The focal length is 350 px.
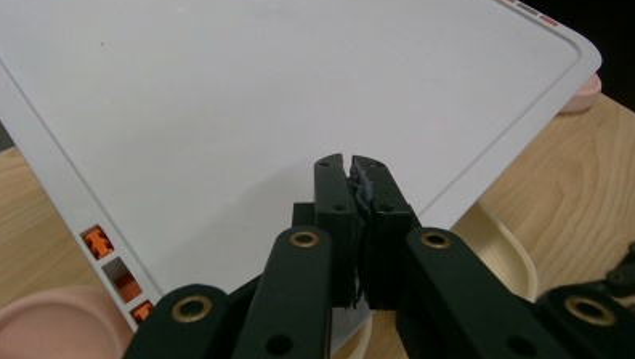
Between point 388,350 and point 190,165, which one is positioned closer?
point 190,165

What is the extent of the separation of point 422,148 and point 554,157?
1.100 feet

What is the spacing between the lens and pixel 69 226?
9.3cm

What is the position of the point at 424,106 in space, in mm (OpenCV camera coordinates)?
(43, -30, 142)

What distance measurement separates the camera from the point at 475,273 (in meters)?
0.062

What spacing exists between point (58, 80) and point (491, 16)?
207mm

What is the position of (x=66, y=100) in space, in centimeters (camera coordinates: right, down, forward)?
(-8.7, -2.8, 11.9)

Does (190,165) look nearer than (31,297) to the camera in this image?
Yes

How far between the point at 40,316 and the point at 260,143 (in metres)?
0.200

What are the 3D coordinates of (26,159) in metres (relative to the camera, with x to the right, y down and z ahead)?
(-0.087, -0.006, 0.102)

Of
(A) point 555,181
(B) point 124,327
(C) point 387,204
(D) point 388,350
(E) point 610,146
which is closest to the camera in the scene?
(C) point 387,204

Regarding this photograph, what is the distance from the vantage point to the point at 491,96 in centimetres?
15.1

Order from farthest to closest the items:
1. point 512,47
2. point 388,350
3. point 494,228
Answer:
point 494,228, point 388,350, point 512,47

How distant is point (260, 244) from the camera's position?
0.100 metres

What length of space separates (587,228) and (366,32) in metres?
0.312

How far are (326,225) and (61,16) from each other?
148 mm

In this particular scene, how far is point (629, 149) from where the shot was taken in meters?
0.407

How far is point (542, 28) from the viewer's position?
19.0cm

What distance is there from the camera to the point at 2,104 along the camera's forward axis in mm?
112

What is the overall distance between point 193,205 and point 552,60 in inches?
7.16

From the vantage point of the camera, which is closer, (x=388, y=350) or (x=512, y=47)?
(x=512, y=47)

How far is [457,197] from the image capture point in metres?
0.117

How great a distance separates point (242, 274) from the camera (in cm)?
9.4
